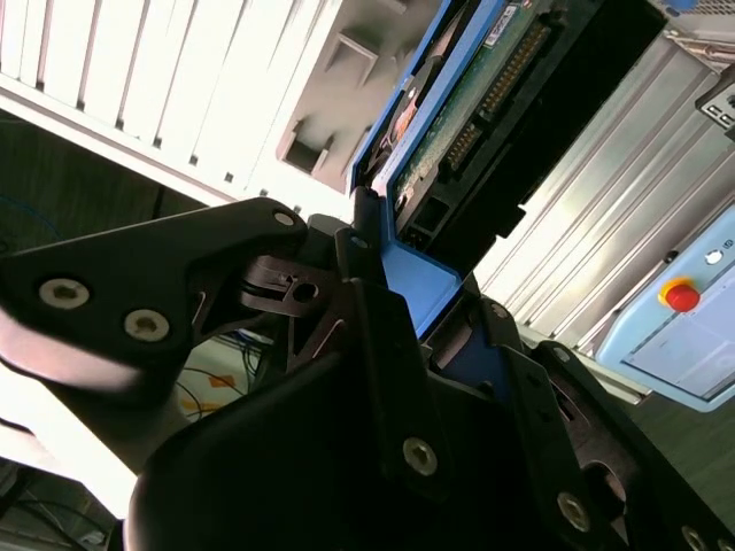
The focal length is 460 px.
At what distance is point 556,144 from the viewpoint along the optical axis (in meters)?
0.118

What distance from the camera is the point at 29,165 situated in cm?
133.6

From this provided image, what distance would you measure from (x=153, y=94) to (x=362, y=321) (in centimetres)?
45.4

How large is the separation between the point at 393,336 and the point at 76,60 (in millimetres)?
497

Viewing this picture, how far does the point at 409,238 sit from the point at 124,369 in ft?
0.299

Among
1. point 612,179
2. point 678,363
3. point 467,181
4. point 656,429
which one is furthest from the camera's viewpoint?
point 656,429

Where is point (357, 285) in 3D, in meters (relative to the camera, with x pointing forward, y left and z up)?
(0.097, 0.002, -0.003)

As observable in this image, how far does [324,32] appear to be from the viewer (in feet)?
1.353

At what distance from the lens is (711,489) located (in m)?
2.019

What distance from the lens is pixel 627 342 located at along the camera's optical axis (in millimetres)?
529

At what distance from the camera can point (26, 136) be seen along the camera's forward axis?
1.288 m

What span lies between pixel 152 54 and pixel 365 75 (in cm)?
20.7

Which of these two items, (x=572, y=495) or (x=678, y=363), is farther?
(x=678, y=363)

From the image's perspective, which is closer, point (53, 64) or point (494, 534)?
point (494, 534)

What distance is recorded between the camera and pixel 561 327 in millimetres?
572

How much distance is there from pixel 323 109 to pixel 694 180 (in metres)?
0.390

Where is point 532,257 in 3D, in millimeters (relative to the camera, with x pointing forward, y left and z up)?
(522, -191, 17)

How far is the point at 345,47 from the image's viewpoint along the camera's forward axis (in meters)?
0.399

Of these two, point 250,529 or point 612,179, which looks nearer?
point 250,529

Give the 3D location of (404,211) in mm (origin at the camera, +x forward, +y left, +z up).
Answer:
(142, -12, 19)

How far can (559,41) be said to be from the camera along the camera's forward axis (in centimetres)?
10.9

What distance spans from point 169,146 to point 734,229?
58.1 cm

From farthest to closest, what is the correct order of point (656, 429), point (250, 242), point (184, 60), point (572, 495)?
point (656, 429) > point (184, 60) > point (250, 242) > point (572, 495)
